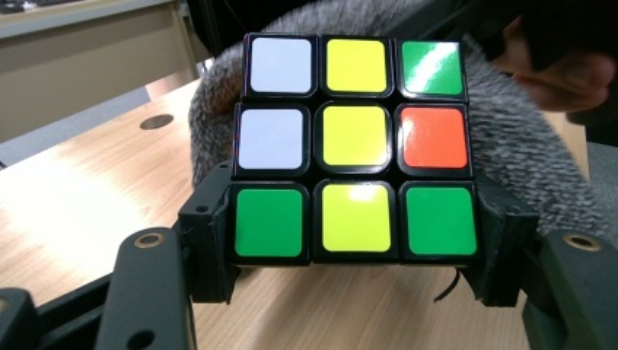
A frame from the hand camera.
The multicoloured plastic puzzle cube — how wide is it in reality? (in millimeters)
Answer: 63 millimeters wide.
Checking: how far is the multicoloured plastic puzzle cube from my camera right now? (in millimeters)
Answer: Maybe 81 millimeters.
